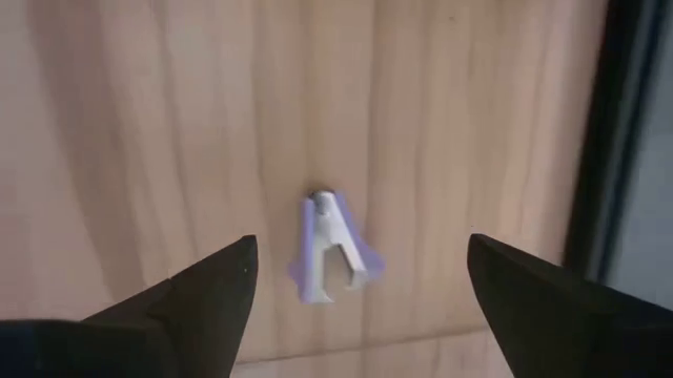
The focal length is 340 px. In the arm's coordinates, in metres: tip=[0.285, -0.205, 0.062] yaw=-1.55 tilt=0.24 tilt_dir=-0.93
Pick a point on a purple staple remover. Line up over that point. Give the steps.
Purple staple remover: at (330, 230)
Where the gripper would land: (330, 200)
Error right in the picture ≈ 0.000 m
Error up in the picture ≈ -0.015 m
Picture right, in the arm's axes = (cos(yaw), sin(yaw)) = (cos(-1.55), sin(-1.55)) = (0.021, -1.000)
Picture up, in the arm's axes = (-sin(yaw), cos(yaw)) = (1.000, 0.021)
Move = error right × picture right + error up × picture up = 0.000 × (0.021, -1.000) + (-0.015) × (1.000, 0.021) = (-0.015, 0.000) m
Target = tip + move = (0.285, -0.205) + (-0.015, 0.000) = (0.270, -0.205) m
Length of the move = √((-0.015)² + 0.000²) = 0.015 m
Lined up before the move (within 0.02 m)? 0.015 < 0.02, so yes
